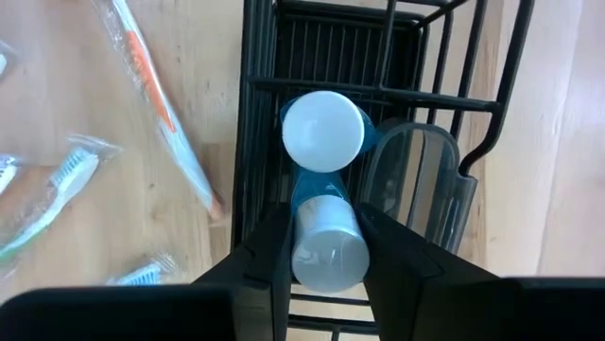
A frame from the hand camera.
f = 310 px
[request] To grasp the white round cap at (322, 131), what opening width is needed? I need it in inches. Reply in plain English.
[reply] The white round cap at (322, 131) is approximately 0.9 inches in width.
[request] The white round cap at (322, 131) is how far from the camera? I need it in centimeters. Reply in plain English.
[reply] Along the camera's viewing axis, the white round cap at (322, 131) is 8.4 centimeters out.
